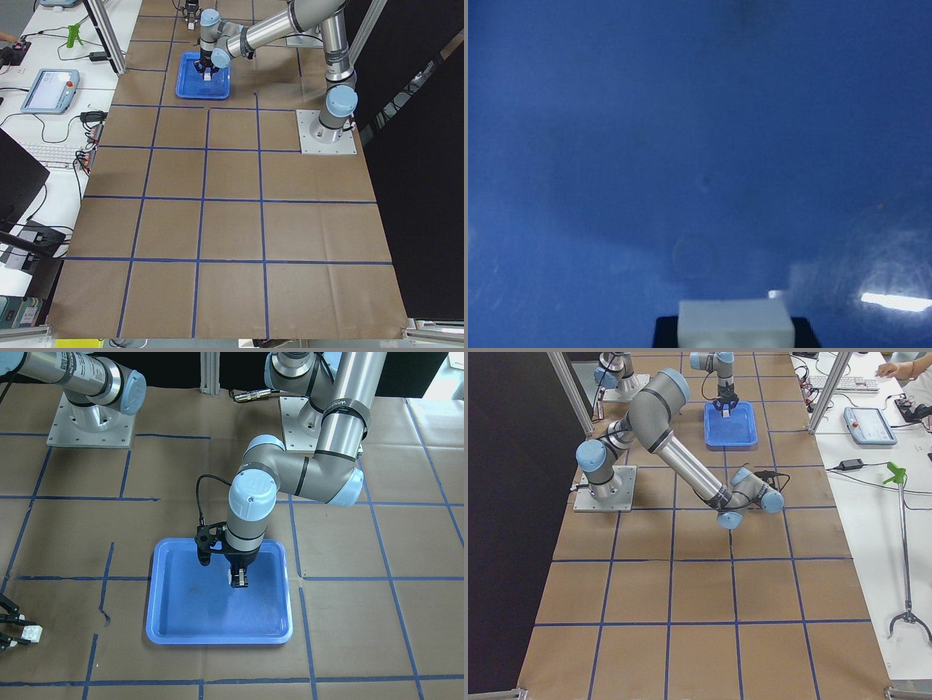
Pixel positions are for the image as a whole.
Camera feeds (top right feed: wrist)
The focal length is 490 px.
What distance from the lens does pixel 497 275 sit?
8.02 inches

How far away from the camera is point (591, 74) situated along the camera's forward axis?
0.189 m

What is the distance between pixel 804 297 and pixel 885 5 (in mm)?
114

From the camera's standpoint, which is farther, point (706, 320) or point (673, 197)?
point (673, 197)

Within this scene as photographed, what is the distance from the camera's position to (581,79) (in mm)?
189

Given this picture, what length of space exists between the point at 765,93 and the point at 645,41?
0.163 feet

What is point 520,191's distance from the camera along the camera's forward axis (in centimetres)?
19.8

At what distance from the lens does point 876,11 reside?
17.6 cm

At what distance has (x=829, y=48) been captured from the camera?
0.179 meters

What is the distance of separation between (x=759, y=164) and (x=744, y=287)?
0.050 m

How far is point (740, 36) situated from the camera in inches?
7.14

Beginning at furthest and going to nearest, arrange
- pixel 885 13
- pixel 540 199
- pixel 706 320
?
pixel 540 199
pixel 885 13
pixel 706 320

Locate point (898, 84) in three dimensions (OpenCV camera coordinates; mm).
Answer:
(73, -33, 179)

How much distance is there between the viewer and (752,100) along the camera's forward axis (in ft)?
0.604

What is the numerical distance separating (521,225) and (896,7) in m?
0.167

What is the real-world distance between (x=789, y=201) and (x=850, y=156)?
0.028 m

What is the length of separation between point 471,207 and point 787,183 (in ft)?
0.421

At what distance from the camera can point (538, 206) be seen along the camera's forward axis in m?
0.198

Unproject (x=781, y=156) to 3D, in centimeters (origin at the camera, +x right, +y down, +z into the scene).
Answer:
(3.1, -0.6, 18.6)

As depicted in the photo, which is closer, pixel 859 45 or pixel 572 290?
pixel 859 45

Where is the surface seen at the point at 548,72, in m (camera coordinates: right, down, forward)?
(-0.059, -0.039, 0.190)

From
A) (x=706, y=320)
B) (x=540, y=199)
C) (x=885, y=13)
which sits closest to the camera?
(x=706, y=320)

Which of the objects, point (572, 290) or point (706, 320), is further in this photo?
point (572, 290)
